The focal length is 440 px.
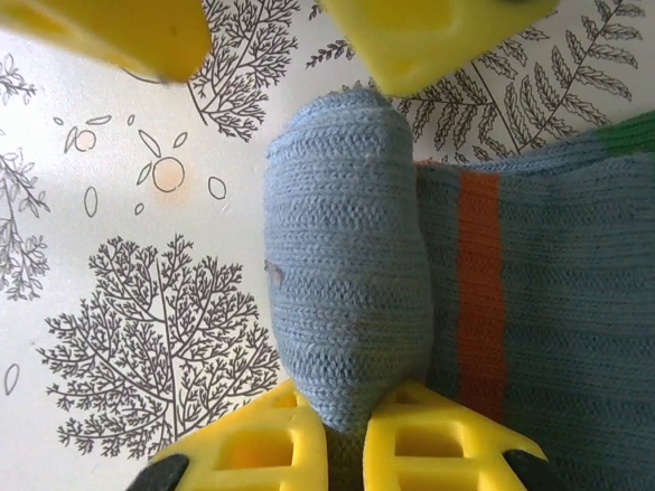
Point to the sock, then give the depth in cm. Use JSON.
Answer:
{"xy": [504, 249], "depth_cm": 9.5}

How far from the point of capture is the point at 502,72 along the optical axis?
0.342 ft

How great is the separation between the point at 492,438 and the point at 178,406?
7.8 cm

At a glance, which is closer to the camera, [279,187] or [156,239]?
[279,187]

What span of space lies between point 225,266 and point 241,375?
0.027 meters

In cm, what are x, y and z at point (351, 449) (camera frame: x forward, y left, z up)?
(7.3, -0.4, -3.4)

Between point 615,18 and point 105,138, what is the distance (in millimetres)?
132

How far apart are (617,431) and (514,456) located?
46mm

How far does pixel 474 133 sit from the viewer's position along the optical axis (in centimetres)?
10.4

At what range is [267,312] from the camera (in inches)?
4.31

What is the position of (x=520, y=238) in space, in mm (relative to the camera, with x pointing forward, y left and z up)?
(95, -43, 1)

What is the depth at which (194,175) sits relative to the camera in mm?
113

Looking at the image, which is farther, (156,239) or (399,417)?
(156,239)

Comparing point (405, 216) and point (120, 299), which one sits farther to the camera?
point (120, 299)

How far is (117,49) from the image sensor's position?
7.8cm

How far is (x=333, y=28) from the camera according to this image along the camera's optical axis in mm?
110

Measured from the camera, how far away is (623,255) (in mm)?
92

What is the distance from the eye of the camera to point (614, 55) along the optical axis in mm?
101
